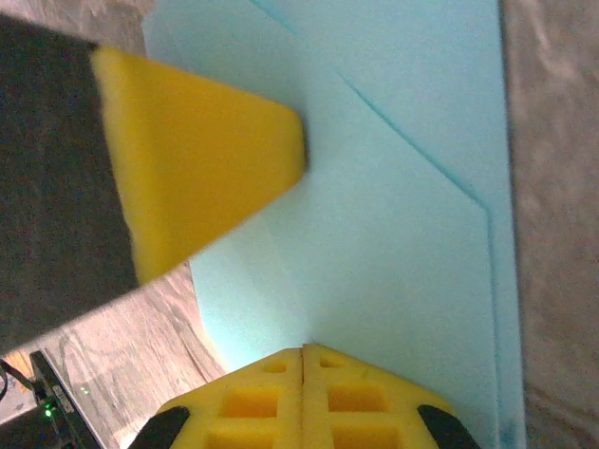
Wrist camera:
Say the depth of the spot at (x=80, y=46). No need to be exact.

0.05 metres

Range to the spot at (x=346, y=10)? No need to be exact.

0.07 metres

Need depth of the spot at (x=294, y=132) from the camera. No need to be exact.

0.07 metres

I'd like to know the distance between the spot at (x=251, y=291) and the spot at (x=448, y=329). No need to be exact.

0.06 metres

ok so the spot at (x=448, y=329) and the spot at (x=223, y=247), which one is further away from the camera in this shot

the spot at (x=223, y=247)

